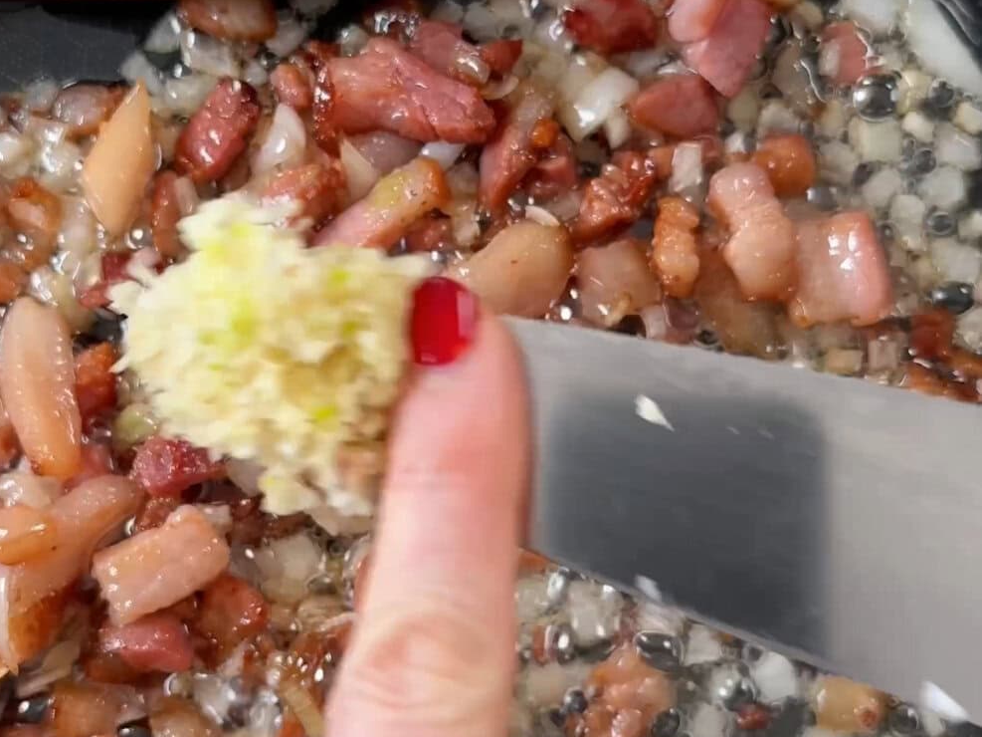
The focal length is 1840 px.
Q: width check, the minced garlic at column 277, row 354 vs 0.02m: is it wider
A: yes
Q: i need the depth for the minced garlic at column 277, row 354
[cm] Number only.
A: 19.4
